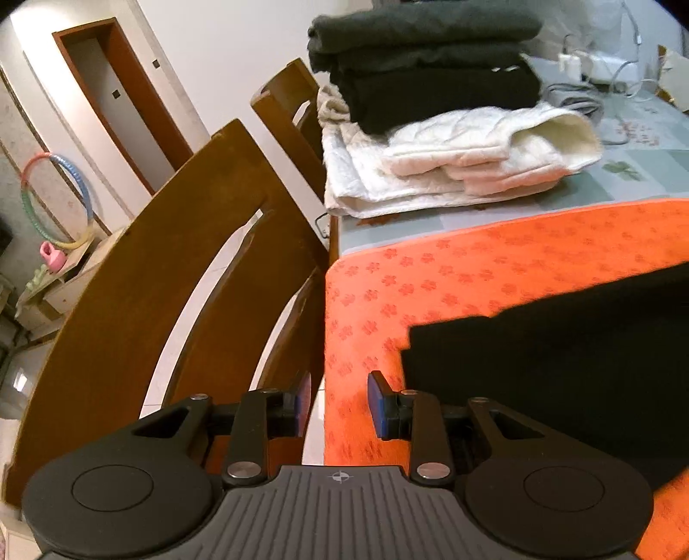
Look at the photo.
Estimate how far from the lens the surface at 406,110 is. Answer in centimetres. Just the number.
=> 27.3
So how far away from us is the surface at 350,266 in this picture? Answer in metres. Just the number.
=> 0.270
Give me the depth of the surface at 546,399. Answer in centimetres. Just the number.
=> 14.6
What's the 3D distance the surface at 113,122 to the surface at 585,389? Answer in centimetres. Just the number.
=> 371.4
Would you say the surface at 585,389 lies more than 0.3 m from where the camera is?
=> No
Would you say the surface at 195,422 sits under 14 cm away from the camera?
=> Yes
